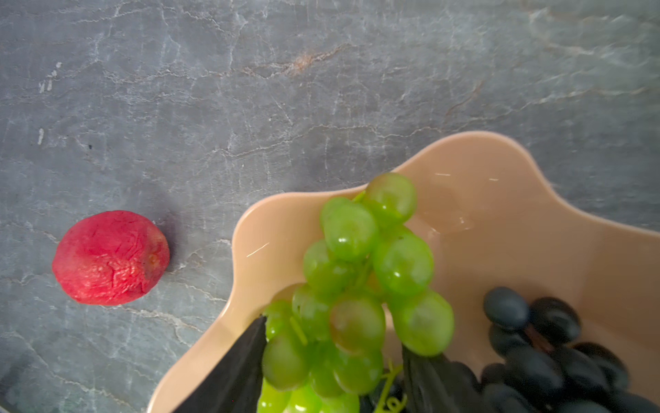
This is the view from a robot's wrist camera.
Which way should the black fruit at [505, 306] slide to reach the farther side edge of the photo, right or left?
Answer: left
Two claims: the red apple is to the left of the black fruit at [505, 306], or the red apple is to the right of the black fruit at [505, 306], from the camera's view. Which direction appears in the true claim: right or left?
Answer: left
To bring the red apple within the gripper's grasp, should the gripper travel toward the camera image's right side?
Answer: no
